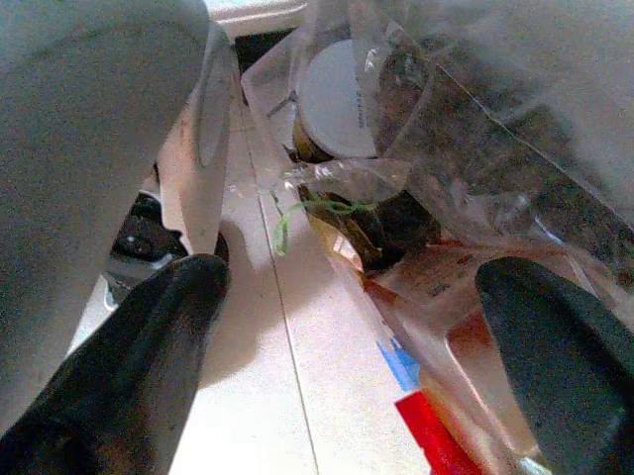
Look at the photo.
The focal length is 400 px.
Q1. camera to point 186,294 distance pls
Give it in metres. Round it.
A1. 0.08 m

Q2. What's the distance from my viewpoint to point 133,362 in metres? Round it.
A2. 0.06 m

Q3. From the camera, how far is point 320,418 in metres? Round it.
A3. 0.50 m

Q4. How far away does point 259,389 sit from the point where this was shot in metres? Round it.
A4. 0.50 m

Q5. Can you tell if point 489,303 is closer to the camera than point 158,460?
A5. no

Q6. How far is point 489,303 located from point 133,362 in metres? Round it.
A6. 0.08 m

Q7. Find the depth of point 576,418. Give it in metres. Round it.
A7. 0.07 m

